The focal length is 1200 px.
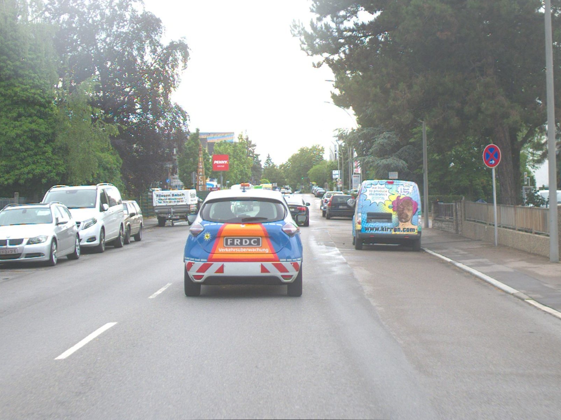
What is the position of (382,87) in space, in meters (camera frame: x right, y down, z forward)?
(2.89, -3.43, 33.88)

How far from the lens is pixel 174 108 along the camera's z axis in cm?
6577

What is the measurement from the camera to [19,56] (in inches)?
1684

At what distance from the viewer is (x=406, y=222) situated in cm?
3104

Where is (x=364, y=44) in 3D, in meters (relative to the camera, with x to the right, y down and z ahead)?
(2.53, -4.93, 36.06)

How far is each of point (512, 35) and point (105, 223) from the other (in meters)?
12.6

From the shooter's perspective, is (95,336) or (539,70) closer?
(95,336)

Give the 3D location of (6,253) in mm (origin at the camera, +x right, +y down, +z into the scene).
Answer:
(-5987, 958, 26227)

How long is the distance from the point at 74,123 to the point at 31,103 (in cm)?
169

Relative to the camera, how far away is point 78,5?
60.5 m

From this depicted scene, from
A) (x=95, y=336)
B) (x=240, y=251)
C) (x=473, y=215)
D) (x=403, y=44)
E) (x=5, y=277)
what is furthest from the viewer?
(x=473, y=215)

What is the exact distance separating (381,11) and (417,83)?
4.56m

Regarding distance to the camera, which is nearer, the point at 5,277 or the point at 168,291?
the point at 168,291

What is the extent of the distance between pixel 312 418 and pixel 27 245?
62.0 ft

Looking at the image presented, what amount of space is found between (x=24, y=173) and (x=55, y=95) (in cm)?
322

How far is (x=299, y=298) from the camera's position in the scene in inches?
658

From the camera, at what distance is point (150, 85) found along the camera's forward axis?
6567 centimetres

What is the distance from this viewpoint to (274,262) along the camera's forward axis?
53.4ft

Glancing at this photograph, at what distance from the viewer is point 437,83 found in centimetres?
3383

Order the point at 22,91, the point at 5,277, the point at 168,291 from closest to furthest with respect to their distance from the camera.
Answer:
the point at 168,291
the point at 5,277
the point at 22,91

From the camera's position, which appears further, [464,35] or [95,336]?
[464,35]

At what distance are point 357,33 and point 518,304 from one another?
21.4 meters

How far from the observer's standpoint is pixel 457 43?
34089 millimetres
